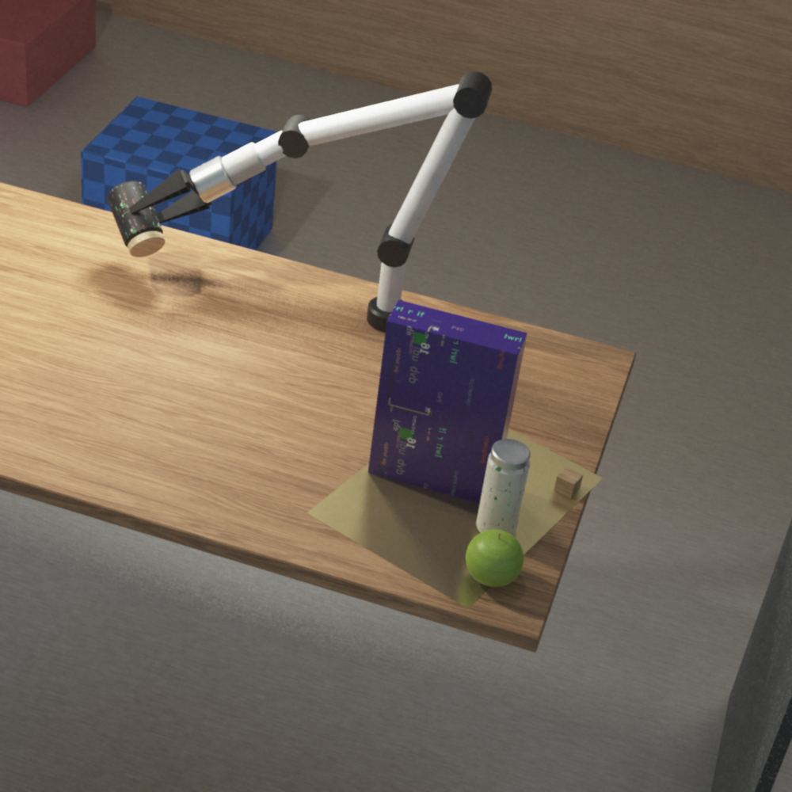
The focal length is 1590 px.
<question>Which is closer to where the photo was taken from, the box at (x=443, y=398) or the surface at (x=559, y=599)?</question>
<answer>the box at (x=443, y=398)</answer>
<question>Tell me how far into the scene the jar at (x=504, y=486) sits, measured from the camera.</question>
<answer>2.25 m</answer>
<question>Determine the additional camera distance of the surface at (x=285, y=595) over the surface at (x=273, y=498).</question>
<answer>0.89 m</answer>
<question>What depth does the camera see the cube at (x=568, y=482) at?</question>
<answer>2.40 m</answer>
